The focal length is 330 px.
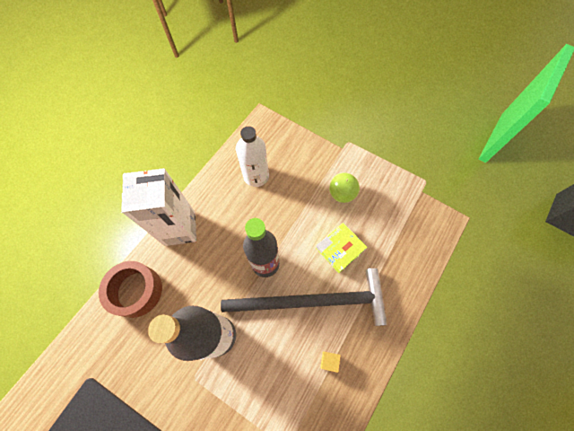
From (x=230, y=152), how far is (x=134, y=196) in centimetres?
31.0

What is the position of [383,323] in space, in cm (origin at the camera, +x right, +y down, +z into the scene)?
(18.5, 20.8, 62.7)

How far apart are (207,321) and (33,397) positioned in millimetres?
433

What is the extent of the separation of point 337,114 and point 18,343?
6.161 feet

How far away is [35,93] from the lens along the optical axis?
6.272 feet

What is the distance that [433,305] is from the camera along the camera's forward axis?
57.22 inches

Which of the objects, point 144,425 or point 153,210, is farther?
point 144,425

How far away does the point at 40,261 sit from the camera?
1540 mm

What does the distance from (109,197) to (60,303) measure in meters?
0.536

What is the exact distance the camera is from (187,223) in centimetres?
66.7

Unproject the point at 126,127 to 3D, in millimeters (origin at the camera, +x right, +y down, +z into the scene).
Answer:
(-891, -487, 1818)

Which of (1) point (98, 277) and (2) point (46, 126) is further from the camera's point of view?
(2) point (46, 126)

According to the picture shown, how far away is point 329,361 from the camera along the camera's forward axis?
600mm

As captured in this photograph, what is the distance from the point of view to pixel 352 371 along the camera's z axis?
2.041ft

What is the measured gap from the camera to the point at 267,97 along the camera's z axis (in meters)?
1.890

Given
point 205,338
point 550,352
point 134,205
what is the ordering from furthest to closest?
point 550,352 > point 134,205 > point 205,338

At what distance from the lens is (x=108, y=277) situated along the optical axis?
64.3 centimetres
